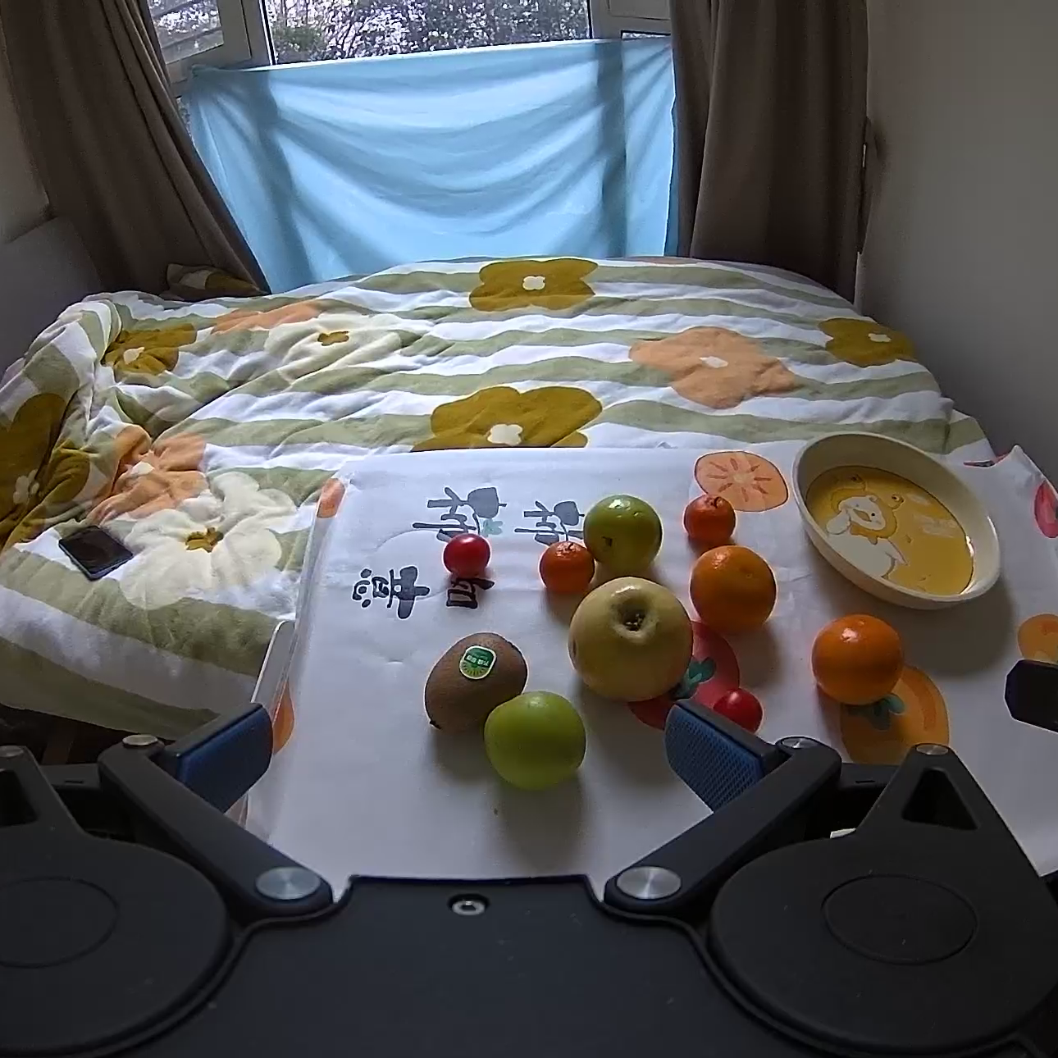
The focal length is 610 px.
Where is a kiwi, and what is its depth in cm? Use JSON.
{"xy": [481, 672], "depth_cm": 33.4}
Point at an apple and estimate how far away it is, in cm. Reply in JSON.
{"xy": [631, 635], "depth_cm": 31.9}
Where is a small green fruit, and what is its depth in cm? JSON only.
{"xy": [535, 742], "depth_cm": 29.7}
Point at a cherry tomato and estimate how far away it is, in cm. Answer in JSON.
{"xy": [467, 553], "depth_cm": 42.1}
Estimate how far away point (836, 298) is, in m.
1.160
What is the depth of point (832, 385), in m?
0.888
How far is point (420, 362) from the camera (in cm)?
105.3
